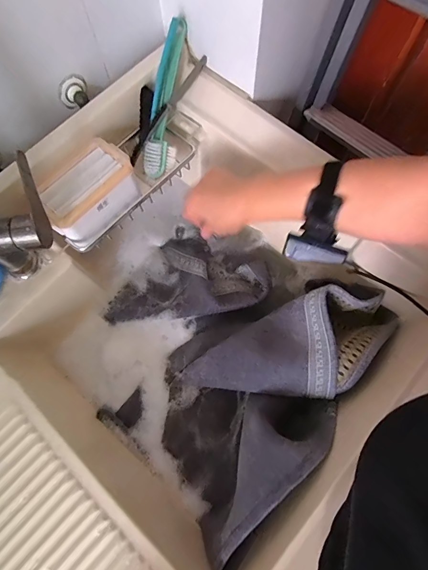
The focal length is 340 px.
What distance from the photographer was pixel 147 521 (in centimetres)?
38.3

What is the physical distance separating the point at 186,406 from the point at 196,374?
58 mm

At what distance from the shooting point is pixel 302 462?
39.4cm

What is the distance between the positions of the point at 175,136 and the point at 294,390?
406 mm

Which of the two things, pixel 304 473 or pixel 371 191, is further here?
pixel 304 473

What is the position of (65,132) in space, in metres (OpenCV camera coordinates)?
(-0.200, -0.205, 0.461)

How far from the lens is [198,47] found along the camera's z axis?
1.622ft

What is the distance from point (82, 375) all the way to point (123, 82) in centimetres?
43.0

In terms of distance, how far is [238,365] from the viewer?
0.469 meters

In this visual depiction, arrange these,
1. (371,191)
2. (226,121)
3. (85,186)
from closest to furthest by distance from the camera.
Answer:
(371,191) → (85,186) → (226,121)

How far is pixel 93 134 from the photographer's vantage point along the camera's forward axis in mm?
476

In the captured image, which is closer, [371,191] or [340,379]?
[371,191]

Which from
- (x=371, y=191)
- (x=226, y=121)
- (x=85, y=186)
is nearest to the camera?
(x=371, y=191)

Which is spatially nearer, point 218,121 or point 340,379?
point 340,379

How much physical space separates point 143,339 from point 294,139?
373 millimetres

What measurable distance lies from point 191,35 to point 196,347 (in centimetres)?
45.2

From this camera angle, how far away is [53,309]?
483 mm

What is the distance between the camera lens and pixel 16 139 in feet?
1.511

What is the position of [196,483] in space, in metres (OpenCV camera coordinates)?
(-0.024, 0.272, 0.469)

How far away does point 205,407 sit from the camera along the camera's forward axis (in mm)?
508

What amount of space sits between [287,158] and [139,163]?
0.703 feet

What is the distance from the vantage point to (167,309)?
548 millimetres

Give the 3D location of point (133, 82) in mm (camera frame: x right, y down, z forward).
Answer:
(-112, -284, 483)
